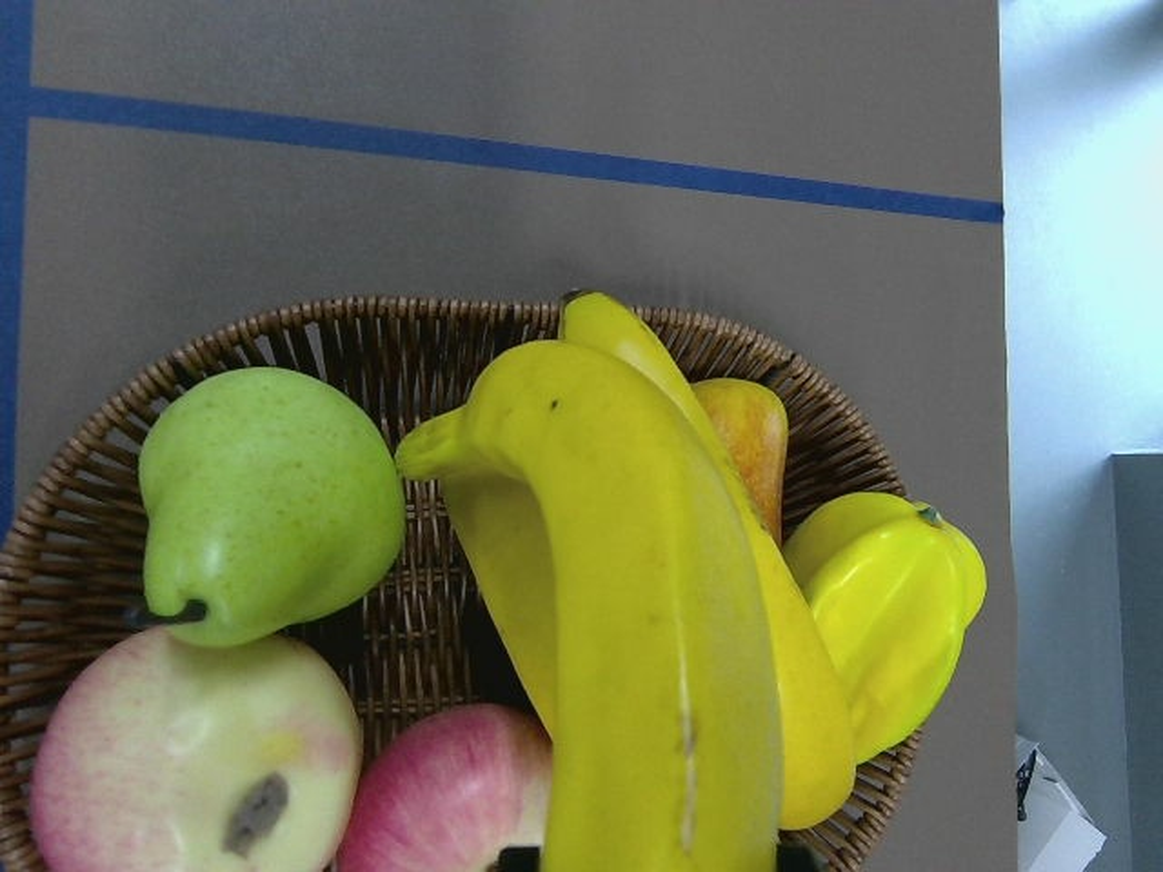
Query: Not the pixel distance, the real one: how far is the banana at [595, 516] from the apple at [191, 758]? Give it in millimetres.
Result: 145 mm
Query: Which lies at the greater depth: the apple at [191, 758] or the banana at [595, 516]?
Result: the apple
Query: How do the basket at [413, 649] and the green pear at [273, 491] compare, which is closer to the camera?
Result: the green pear
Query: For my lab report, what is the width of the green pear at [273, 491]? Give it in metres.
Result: 0.065 m
